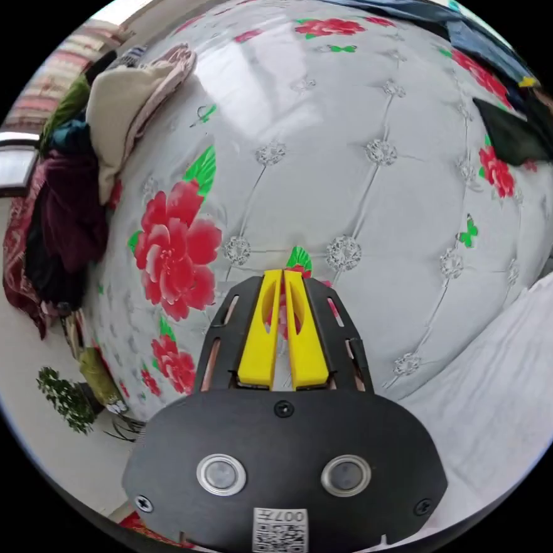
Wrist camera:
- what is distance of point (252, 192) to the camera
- 18.2 cm
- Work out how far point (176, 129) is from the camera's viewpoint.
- 22.8 cm
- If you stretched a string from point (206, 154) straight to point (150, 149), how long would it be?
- 19.7 cm
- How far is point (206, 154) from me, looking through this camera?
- 20.4 cm
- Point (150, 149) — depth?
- 25.5 cm
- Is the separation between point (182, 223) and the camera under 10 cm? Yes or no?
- no
